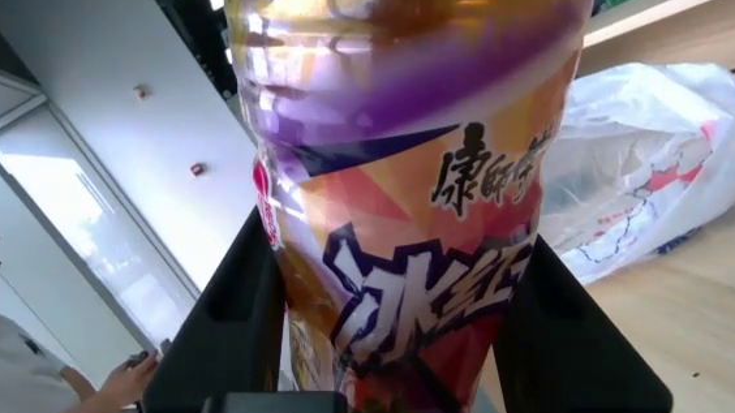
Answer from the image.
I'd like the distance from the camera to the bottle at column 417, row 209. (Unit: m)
About 0.07 m.
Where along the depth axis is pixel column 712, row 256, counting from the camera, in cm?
About 40 cm.
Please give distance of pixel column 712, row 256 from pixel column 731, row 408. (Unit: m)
About 0.16 m.
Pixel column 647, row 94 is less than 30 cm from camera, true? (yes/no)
No.
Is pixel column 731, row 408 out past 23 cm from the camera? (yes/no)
Yes.
